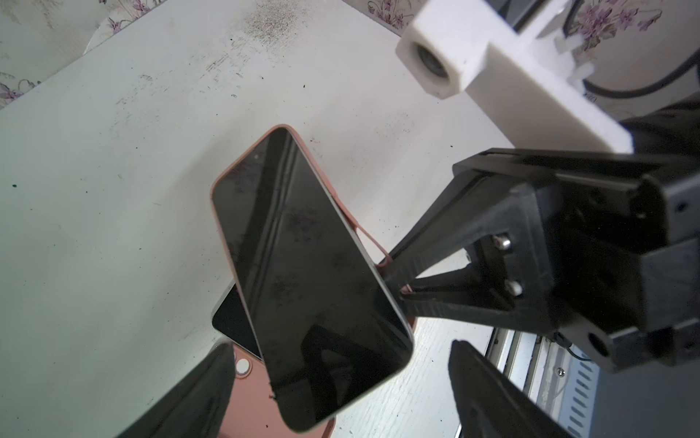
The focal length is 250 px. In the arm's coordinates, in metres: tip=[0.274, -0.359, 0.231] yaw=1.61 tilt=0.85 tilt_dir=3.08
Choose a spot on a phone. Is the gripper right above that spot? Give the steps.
Phone: pixel (303, 273)
Spot straight below the gripper: (338, 352)
Gap right in the image ≈ -0.018 m
Gap up in the image ≈ 0.033 m
Image right, in the arm's axes = (cos(yaw), sin(yaw)) = (cos(1.61), sin(1.61)) = (-0.039, 0.999)
Image up, in the arm's axes = (-sin(yaw), cos(yaw)) = (-0.999, -0.039)
Move = gap right · image right + gap up · image up = -0.018 · (-0.039, 0.999) + 0.033 · (-0.999, -0.039) = (-0.032, -0.019) m
Target = tip + move = (0.274, -0.359) + (-0.032, -0.019) = (0.242, -0.378) m
Length of the move = √((-0.032)² + (-0.019)²) = 0.037 m
Lined up (within 0.02 m)? 0.037 ≥ 0.02, so no
